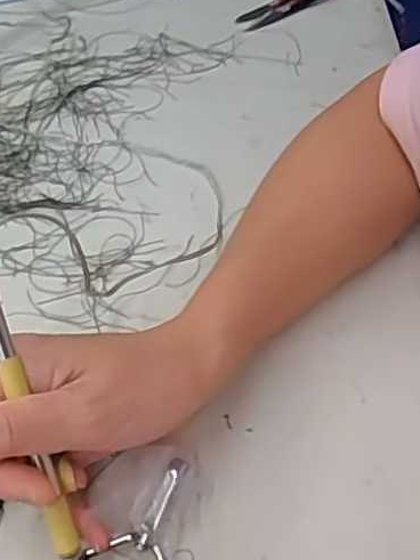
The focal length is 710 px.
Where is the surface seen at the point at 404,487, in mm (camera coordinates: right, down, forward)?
(93, 100, 339)

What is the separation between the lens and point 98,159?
1.612 ft

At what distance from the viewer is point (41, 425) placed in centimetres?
27.0

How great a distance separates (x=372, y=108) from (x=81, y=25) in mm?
288

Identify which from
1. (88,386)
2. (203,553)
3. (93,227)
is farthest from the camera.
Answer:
(93,227)

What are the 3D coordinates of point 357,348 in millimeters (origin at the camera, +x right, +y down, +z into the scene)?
(82, 38, 395)

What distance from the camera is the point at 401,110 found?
40.4 centimetres

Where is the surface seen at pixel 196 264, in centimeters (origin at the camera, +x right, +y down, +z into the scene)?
(-0.8, -0.9, 42.3)

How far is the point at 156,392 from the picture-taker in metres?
0.298

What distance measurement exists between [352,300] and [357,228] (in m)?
0.043

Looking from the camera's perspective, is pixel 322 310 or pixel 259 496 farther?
pixel 322 310

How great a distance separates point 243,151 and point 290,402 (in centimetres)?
21.2

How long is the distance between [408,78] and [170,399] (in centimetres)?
23.1

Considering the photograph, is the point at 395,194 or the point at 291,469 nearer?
the point at 291,469

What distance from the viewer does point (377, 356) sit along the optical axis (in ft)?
1.285

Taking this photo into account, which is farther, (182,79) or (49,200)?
(182,79)

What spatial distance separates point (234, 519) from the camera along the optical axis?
326 mm

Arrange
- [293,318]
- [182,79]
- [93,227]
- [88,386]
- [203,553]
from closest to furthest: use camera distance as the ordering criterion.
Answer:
[88,386] → [203,553] → [293,318] → [93,227] → [182,79]

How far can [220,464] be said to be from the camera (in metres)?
0.345

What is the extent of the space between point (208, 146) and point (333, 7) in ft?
0.777

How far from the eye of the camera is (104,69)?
56.7cm

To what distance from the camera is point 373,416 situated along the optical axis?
0.367 m

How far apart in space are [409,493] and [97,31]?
17.61 inches
